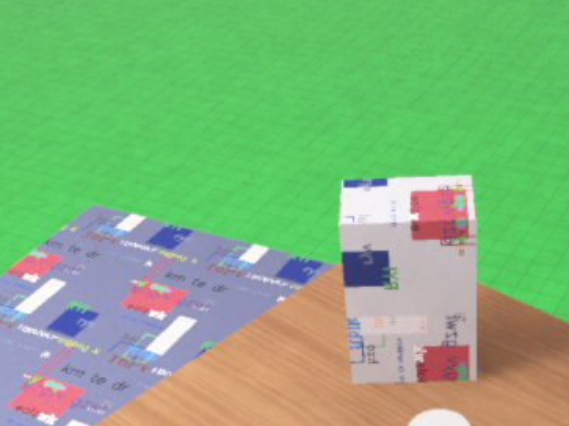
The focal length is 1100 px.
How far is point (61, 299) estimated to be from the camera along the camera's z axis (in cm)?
104.1

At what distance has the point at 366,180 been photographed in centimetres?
86.2

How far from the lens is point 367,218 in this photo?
81.5 cm

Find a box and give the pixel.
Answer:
(409, 277)

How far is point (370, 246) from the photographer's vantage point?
82.1cm

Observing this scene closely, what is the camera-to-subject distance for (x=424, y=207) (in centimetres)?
82.0

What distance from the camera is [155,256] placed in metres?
1.089

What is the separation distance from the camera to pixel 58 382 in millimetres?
937
